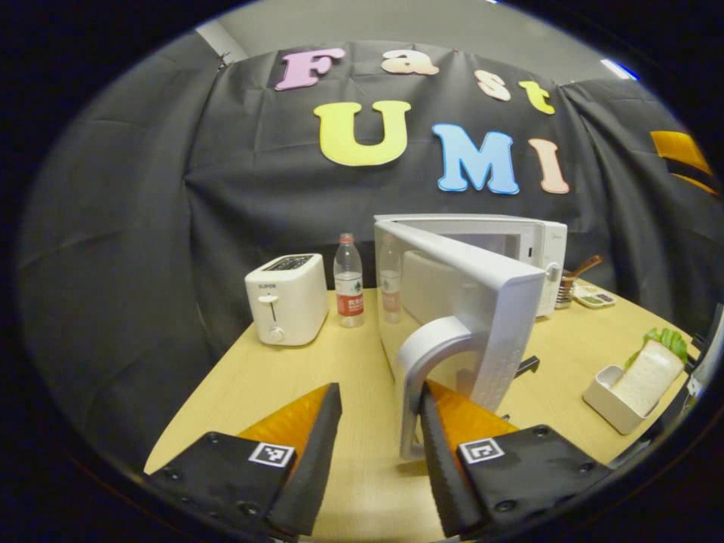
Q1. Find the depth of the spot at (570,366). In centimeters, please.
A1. 29.1 cm

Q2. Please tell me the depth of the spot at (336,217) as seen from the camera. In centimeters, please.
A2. 77.9 cm

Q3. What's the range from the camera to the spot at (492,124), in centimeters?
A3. 72.3 cm

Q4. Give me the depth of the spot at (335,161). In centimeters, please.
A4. 72.9 cm

